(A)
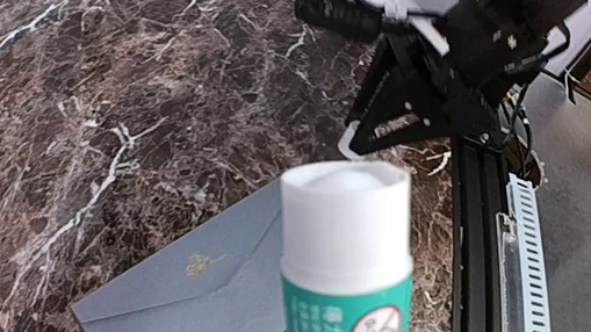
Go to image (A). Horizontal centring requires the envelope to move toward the right.
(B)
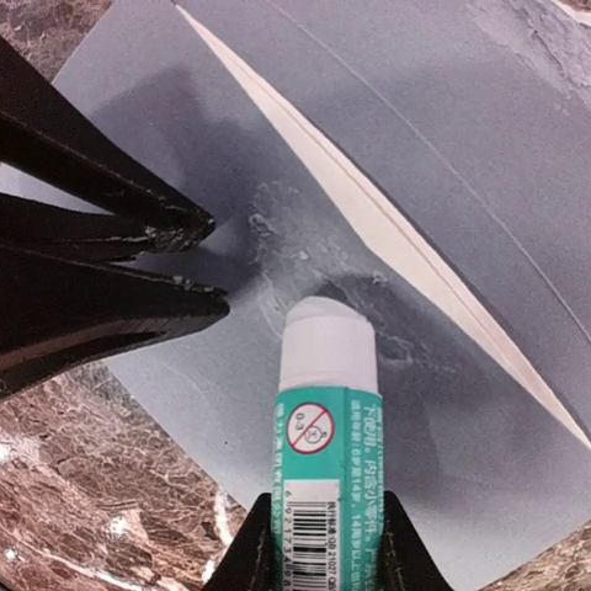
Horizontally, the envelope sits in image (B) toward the right.
